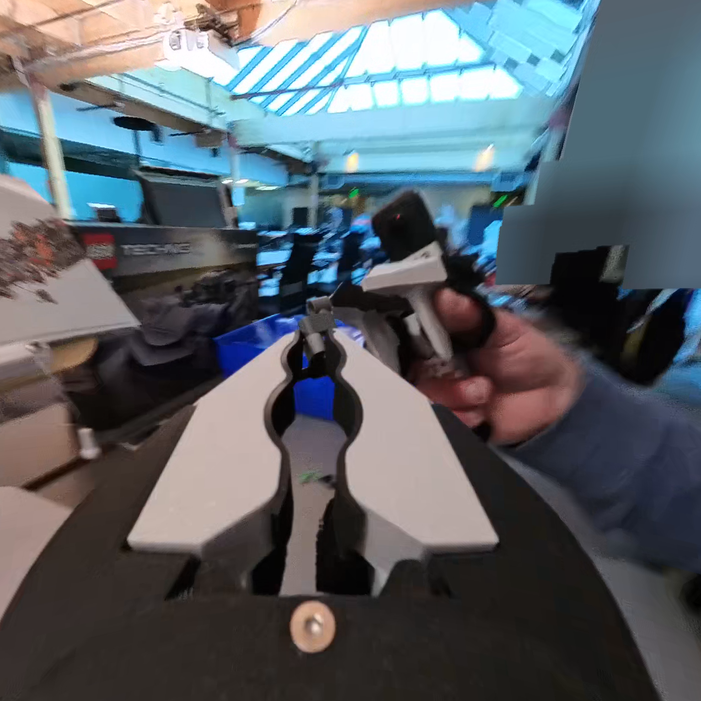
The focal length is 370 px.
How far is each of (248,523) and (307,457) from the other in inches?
16.08

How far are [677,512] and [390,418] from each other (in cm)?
33.7

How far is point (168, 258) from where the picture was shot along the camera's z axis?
51.7cm

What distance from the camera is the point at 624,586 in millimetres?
332

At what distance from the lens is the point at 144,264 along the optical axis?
0.476 metres

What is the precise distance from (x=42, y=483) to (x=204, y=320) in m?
0.326

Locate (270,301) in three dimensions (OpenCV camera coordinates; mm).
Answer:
(-619, -356, 2720)

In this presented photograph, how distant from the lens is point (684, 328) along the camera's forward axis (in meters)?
1.901

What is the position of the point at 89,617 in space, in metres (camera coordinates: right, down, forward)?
(-0.038, 0.039, 0.048)

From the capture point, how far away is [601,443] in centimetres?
28.8

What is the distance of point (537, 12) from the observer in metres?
4.189

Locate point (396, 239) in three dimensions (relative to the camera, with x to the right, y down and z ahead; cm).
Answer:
(3.5, -9.1, 31.9)

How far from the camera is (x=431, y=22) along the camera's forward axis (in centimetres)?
505.7

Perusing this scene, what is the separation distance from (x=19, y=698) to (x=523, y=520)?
0.079 meters

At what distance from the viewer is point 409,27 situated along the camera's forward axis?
5.171 m

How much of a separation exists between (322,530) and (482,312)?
0.242 metres

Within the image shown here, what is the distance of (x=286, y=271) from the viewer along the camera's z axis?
2.470 m
